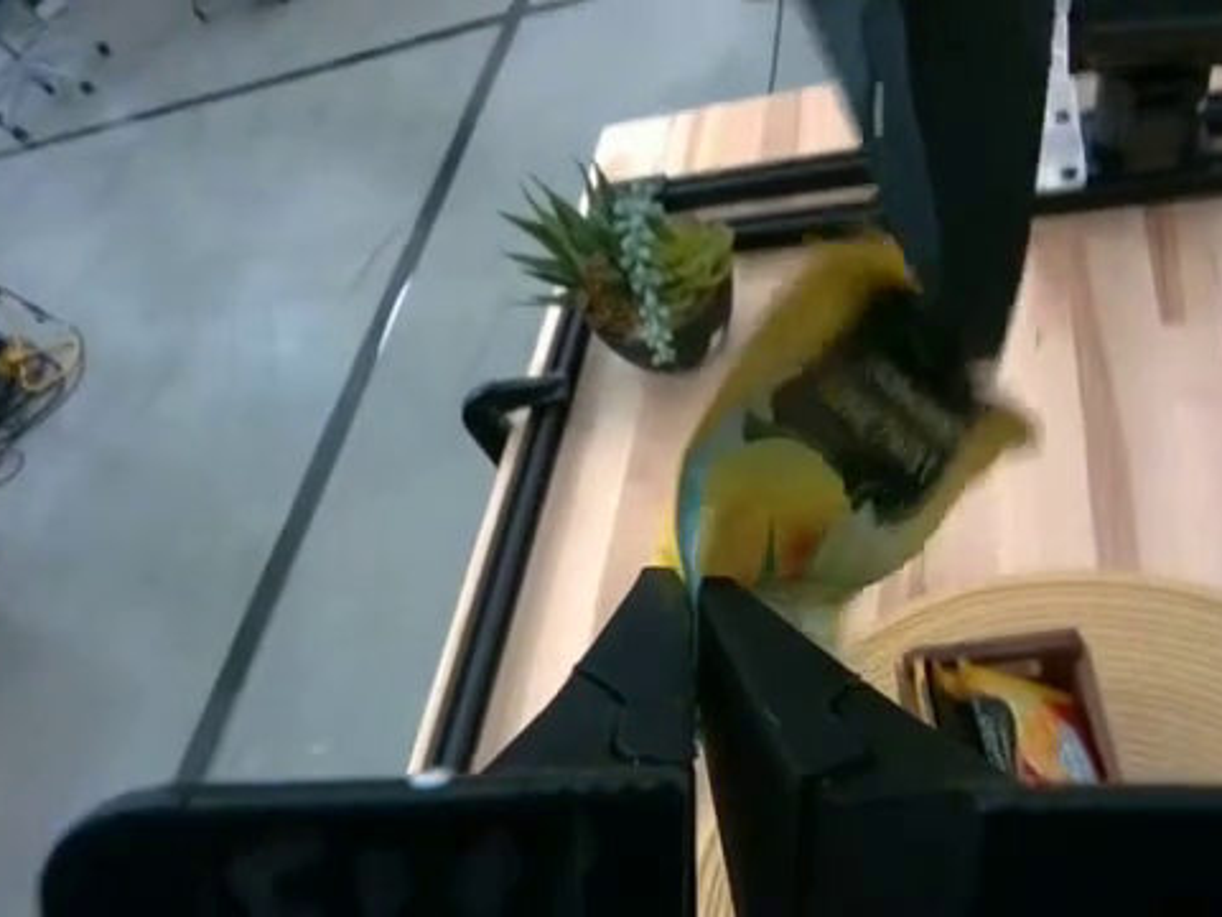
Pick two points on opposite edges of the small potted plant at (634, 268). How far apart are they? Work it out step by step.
Real span: about 14.7 cm
Endpoints: (528, 205), (727, 323)
Span in pixels = sqrt((727 - 528)^2 + (323 - 205)^2) = 231 px
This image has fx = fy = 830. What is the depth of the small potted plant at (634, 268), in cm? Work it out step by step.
Depth = focal length * real span / span in pixels = 830 * 14.7 / 231 = 52.8 cm
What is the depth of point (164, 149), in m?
3.298
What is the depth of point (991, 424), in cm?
11.4
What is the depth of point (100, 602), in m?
1.961
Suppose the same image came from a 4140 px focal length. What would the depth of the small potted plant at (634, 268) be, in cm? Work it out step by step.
Depth = focal length * real span / span in pixels = 4140 * 14.7 / 231 = 263.5 cm
